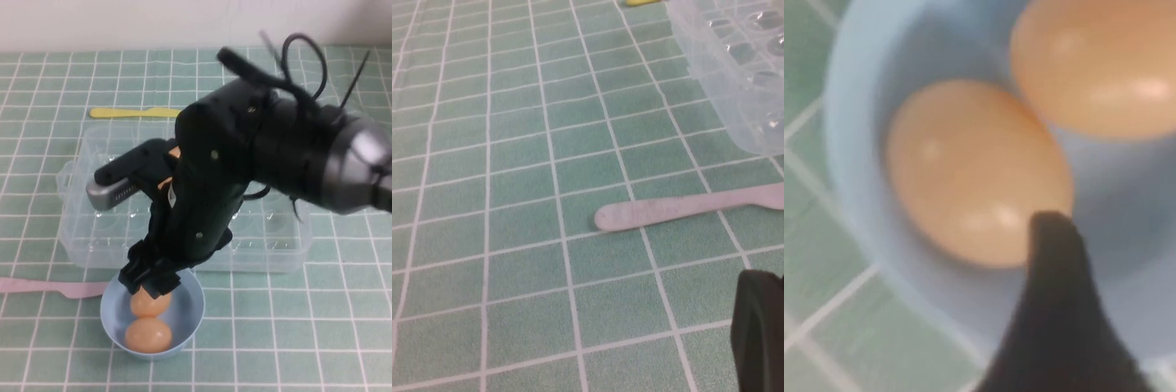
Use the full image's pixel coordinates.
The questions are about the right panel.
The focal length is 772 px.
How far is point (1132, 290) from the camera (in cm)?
21.8
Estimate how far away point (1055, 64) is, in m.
0.188
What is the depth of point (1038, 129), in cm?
20.5
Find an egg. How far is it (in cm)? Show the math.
Position in the image: (976, 171)
Endpoints: (917, 229), (1034, 113)
Apparent size = √((1034 − 917)² + (229 − 113)²) = 165 px
True size ≈ 4.4 cm
Depth = focal length × true size / apparent size = 772 × 4.4 / 165 = 20.6 cm
